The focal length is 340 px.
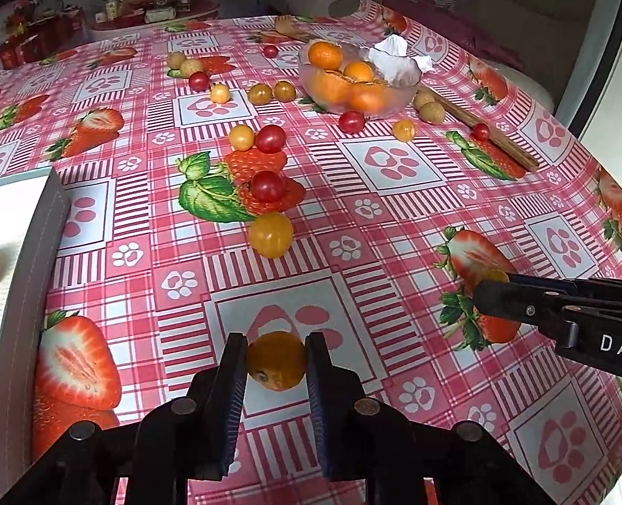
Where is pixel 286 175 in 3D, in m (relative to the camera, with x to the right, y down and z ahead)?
(-0.017, -0.056, 0.238)

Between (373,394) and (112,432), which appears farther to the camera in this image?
(373,394)

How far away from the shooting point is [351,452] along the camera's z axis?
0.228 ft

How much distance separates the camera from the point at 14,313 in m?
0.111

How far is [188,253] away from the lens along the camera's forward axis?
7.27 inches

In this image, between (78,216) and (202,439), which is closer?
(202,439)

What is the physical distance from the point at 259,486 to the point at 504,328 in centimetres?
16.1

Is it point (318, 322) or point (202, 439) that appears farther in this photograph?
point (318, 322)

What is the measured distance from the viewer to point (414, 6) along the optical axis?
0.959 meters

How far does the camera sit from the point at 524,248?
22.8 cm

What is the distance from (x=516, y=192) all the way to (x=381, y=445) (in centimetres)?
29.2

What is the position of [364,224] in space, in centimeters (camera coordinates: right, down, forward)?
(3.5, -1.8, 21.6)

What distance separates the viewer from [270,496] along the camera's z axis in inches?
4.45

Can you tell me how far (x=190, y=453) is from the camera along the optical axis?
6.5cm

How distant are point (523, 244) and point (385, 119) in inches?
7.09

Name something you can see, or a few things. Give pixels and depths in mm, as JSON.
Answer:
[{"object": "yellow cherry tomato", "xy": [277, 366], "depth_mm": 111}, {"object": "red tomato", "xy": [266, 187], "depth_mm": 207}, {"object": "white tray", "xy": [29, 260], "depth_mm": 132}]

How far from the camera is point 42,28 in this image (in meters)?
1.839

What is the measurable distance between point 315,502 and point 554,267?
241 mm
